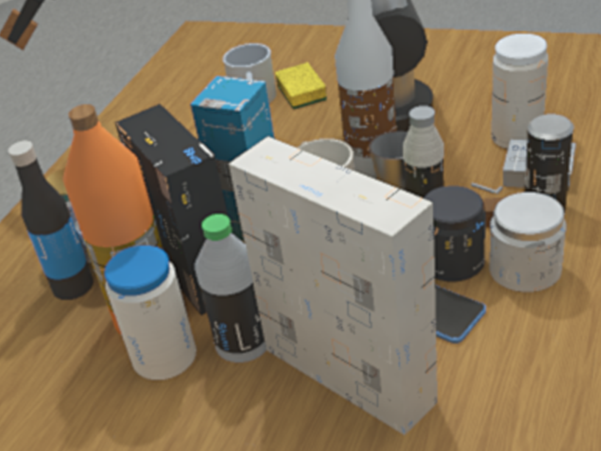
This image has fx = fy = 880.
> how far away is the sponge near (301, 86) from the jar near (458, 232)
52.3 centimetres
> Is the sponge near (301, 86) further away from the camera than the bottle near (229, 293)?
Yes
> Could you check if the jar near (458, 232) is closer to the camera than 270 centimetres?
Yes
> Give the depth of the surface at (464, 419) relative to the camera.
95.5 centimetres
